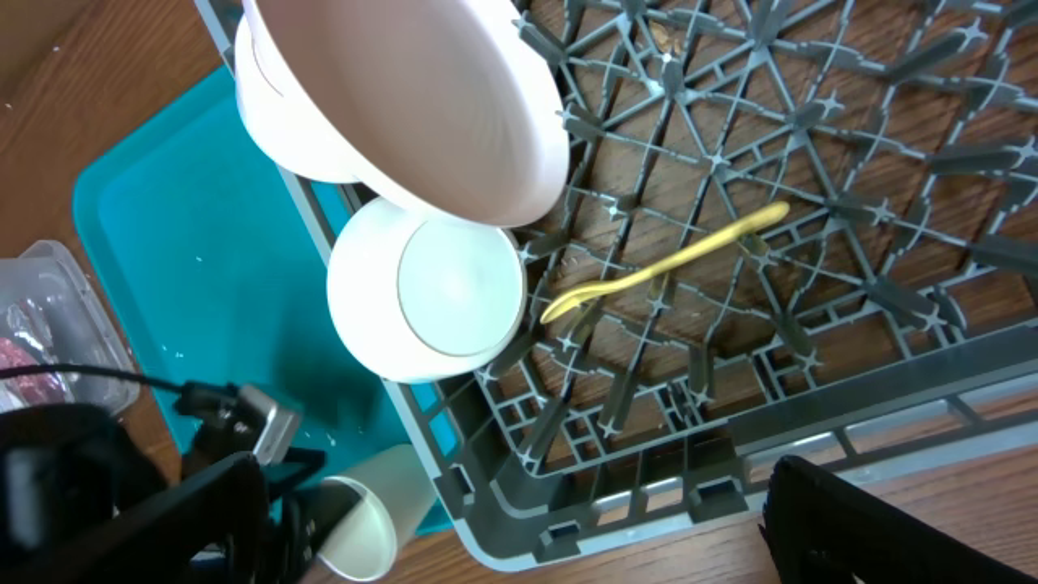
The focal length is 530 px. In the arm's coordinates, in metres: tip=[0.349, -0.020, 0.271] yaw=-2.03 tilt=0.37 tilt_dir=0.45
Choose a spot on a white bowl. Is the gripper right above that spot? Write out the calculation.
White bowl: pixel (427, 274)
Spot straight below the gripper: (633, 271)
Gap right in the image: about -0.099 m
Gap up in the image: about 0.006 m
Image right, in the arm's axes = (cos(yaw), sin(yaw)) = (cos(-2.03), sin(-2.03)) = (-0.443, -0.896)
Image up, in the arm's axes = (-sin(yaw), cos(yaw)) = (0.896, -0.443)
Move = gap right * image right + gap up * image up = -0.099 * (-0.443, -0.896) + 0.006 * (0.896, -0.443) = (0.049, 0.086) m
New position = tip + move = (0.349, -0.020) + (0.049, 0.086) = (0.398, 0.066) m
Length of the move = sqrt(0.049^2 + 0.086^2) = 0.099 m
Lined up (within 0.02 m)? 0.099 >= 0.02, so no
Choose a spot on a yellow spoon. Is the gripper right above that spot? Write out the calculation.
Yellow spoon: pixel (769, 216)
Spot straight below the gripper: (633, 271)
Gap right in the image: about 0.073 m
Gap up in the image: about 0.036 m
Image right, in the arm's axes = (cos(yaw), sin(yaw)) = (cos(-2.03), sin(-2.03)) = (-0.443, -0.896)
Image up, in the arm's axes = (-sin(yaw), cos(yaw)) = (0.896, -0.443)
Move = gap right * image right + gap up * image up = 0.073 * (-0.443, -0.896) + 0.036 * (0.896, -0.443) = (0.000, -0.081) m
New position = tip + move = (0.349, -0.020) + (0.000, -0.081) = (0.349, -0.101) m
Length of the move = sqrt(0.000^2 + (-0.081)^2) = 0.081 m
Lined up (within 0.02 m)? 0.081 >= 0.02, so no
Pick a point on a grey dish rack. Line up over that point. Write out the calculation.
Grey dish rack: pixel (560, 489)
Spot straight below the gripper: (633, 271)
Gap right in the image: about -0.042 m
Gap up in the image: about -0.156 m
Image right, in the arm's axes = (cos(yaw), sin(yaw)) = (cos(-2.03), sin(-2.03)) = (-0.443, -0.896)
Image up, in the arm's axes = (-sin(yaw), cos(yaw)) = (0.896, -0.443)
Move = gap right * image right + gap up * image up = -0.042 * (-0.443, -0.896) + (-0.156) * (0.896, -0.443) = (-0.121, 0.107) m
New position = tip + move = (0.349, -0.020) + (-0.121, 0.107) = (0.228, 0.087) m
Length of the move = sqrt((-0.121)^2 + 0.107^2) = 0.162 m
Lined up before moving (within 0.02 m)? 0.162 >= 0.02, so no
